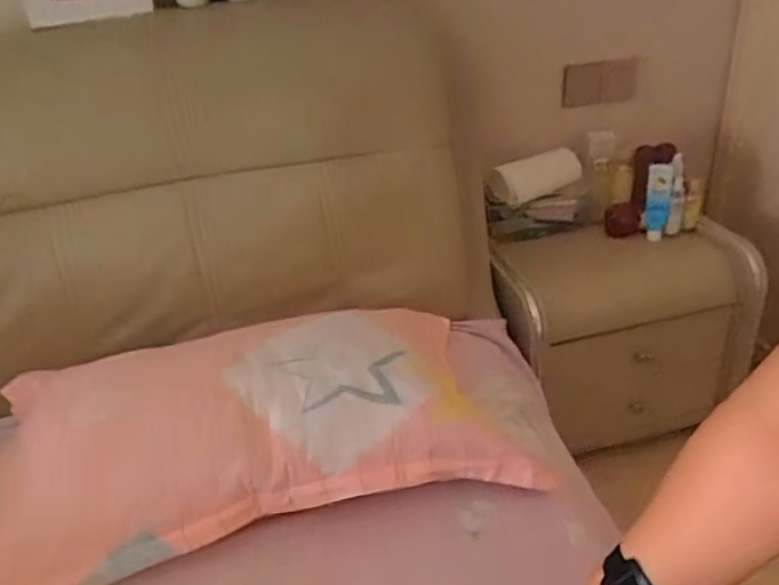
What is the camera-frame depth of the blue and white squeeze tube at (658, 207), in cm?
132.9
